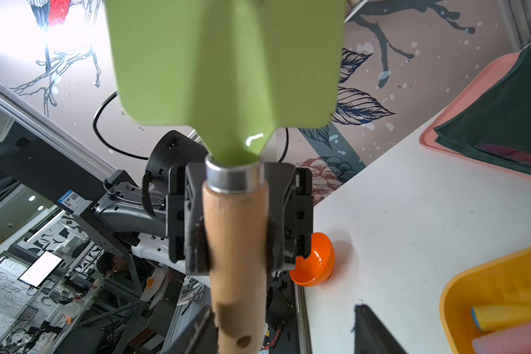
[request] The wooden handle located at (244, 320) closer than 3.2 cm to the fingertips?
[A] Yes [B] No
[reply] A
